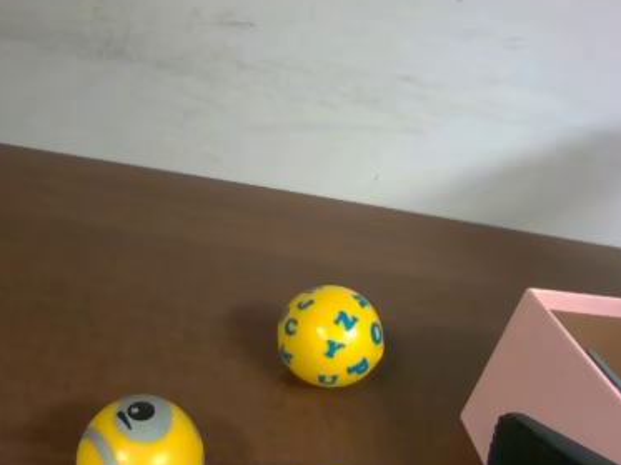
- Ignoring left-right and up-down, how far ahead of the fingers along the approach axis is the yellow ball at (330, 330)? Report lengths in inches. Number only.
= 7.7
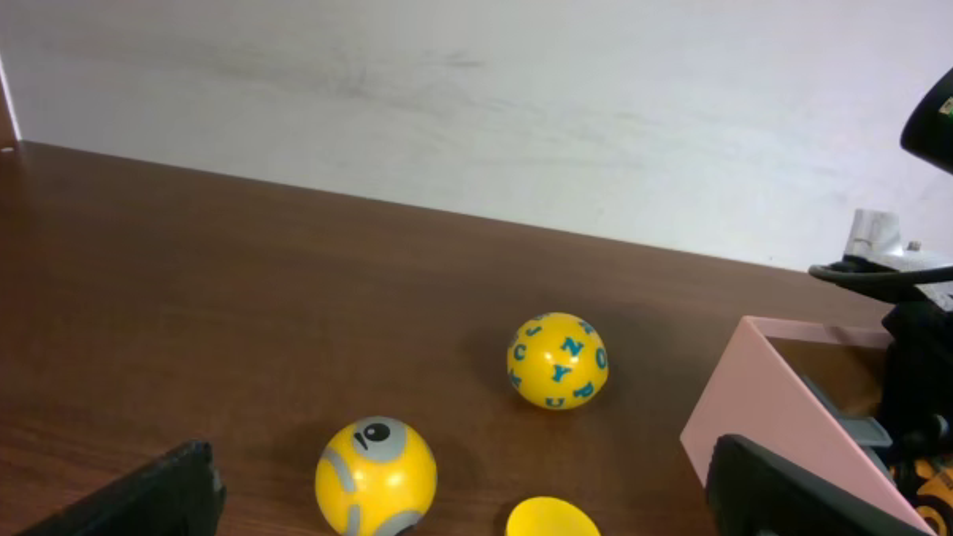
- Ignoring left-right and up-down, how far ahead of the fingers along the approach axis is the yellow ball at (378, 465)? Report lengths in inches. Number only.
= 3.8
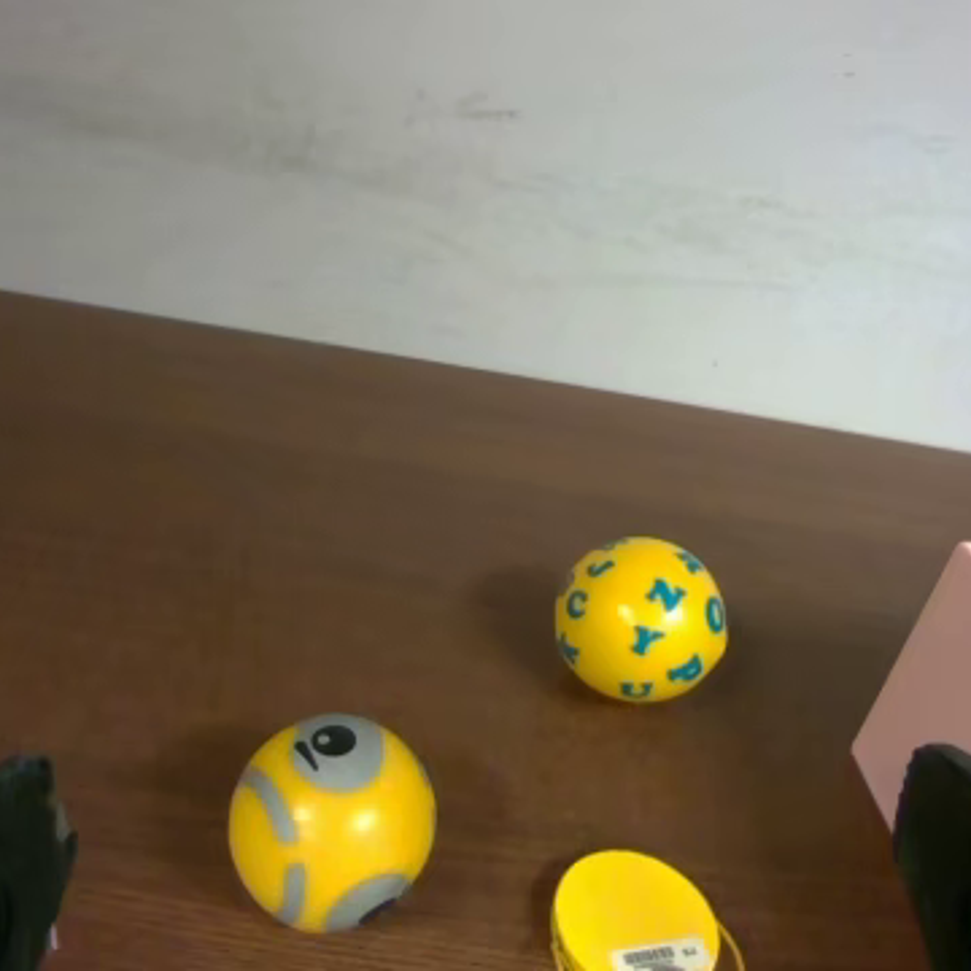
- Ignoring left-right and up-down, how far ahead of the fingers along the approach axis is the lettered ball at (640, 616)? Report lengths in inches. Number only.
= 7.7
